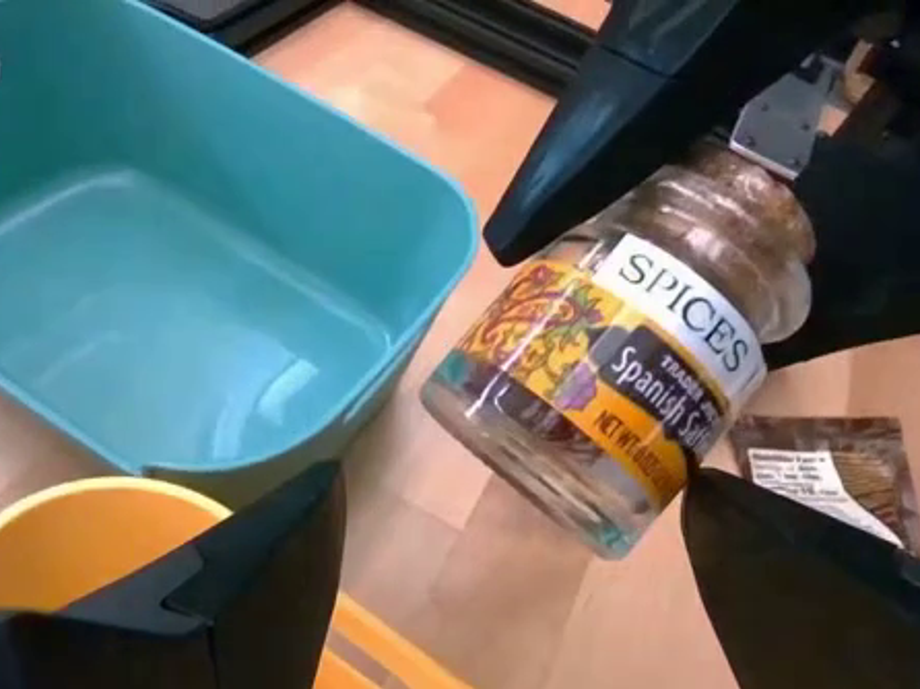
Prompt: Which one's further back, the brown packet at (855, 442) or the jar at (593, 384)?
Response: brown packet

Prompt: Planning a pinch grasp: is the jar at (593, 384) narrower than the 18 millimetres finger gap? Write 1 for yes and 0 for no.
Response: 0

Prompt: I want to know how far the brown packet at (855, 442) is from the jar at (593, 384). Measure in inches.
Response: 11.4

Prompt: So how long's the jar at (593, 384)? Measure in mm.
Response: 59

